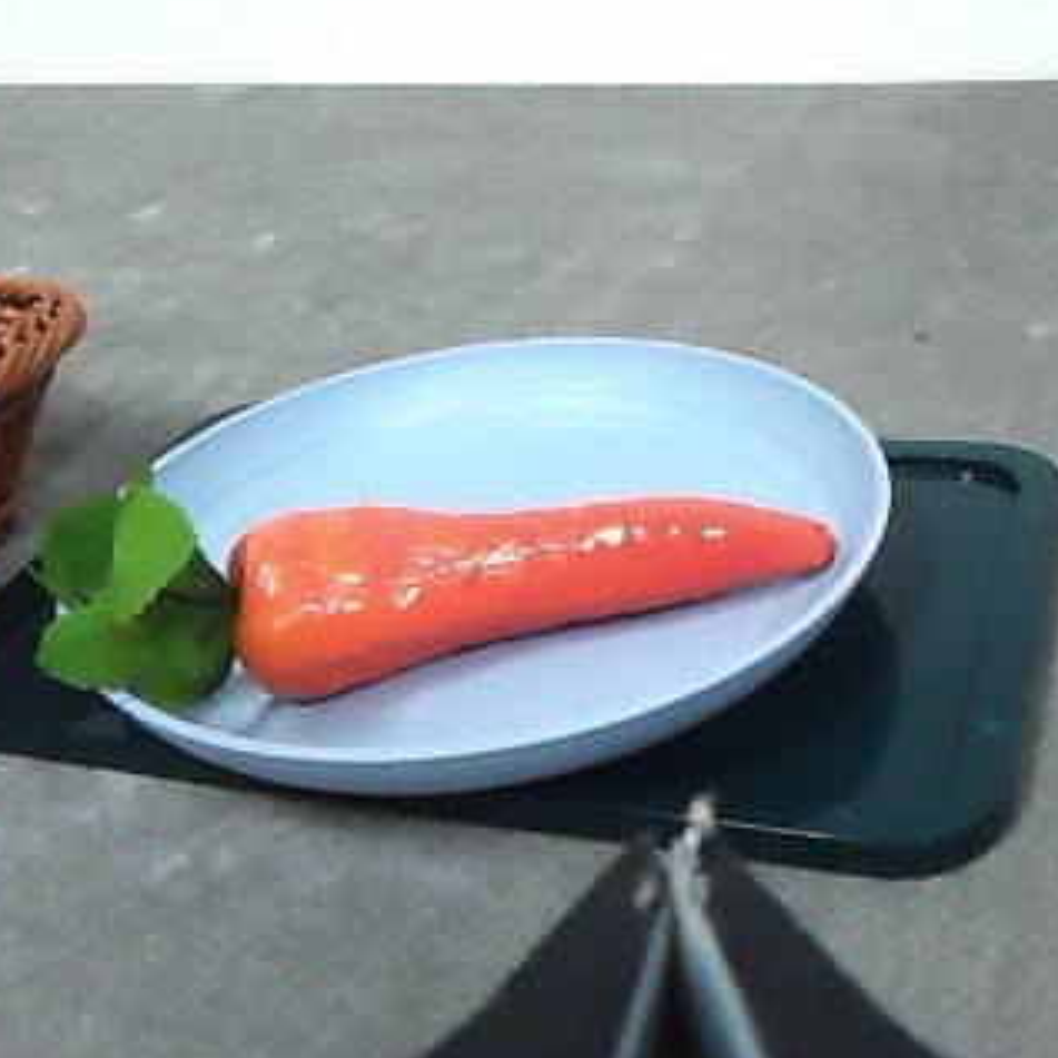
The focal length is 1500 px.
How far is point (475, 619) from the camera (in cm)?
34.0
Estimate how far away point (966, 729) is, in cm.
31.8
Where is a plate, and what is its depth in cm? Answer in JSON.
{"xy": [549, 418], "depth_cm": 43.6}
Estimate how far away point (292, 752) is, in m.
0.304
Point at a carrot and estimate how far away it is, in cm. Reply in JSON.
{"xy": [362, 589], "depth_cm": 32.8}
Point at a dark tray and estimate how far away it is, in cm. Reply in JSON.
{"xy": [872, 762], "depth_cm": 31.6}
